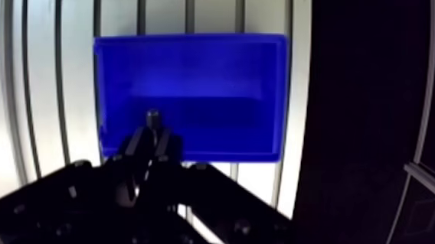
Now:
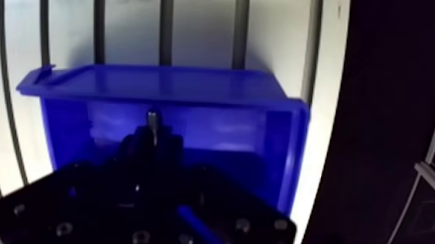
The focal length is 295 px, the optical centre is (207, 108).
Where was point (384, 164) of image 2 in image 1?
[374, 166]
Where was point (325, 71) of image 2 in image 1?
[298, 36]
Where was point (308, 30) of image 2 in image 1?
[284, 10]
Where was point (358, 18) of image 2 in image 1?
[338, 31]
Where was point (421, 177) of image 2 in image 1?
[412, 177]
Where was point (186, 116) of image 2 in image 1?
[204, 72]
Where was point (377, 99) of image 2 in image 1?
[362, 105]
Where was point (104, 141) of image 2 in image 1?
[141, 96]
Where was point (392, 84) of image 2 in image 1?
[374, 89]
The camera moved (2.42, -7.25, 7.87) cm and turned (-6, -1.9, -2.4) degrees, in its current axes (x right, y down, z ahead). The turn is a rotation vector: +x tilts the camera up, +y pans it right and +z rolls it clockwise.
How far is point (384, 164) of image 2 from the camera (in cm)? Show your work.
Same point in image 1: (374, 166)
Lens distortion: too large to triangulate
Depth by eye ≈ 120.1 cm
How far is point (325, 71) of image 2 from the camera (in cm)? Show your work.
Same point in image 1: (298, 36)
Lens distortion: too large to triangulate
Depth by eye ≈ 19.2 cm
